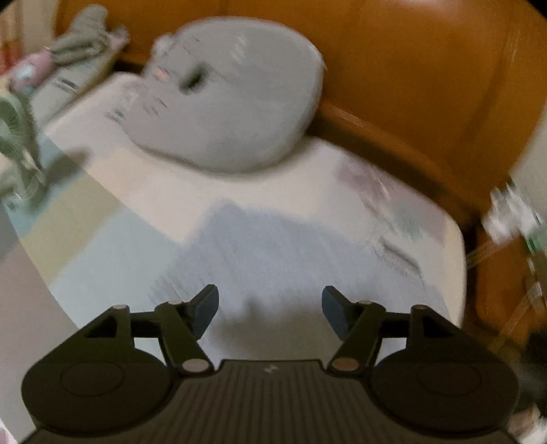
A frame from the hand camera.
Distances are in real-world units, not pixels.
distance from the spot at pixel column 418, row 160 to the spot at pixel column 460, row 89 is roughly 16 cm
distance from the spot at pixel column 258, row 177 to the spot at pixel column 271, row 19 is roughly 32 cm
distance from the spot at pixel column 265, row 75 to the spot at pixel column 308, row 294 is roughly 32 cm
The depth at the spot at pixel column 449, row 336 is 7 cm.
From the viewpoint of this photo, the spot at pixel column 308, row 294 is 29 cm away.
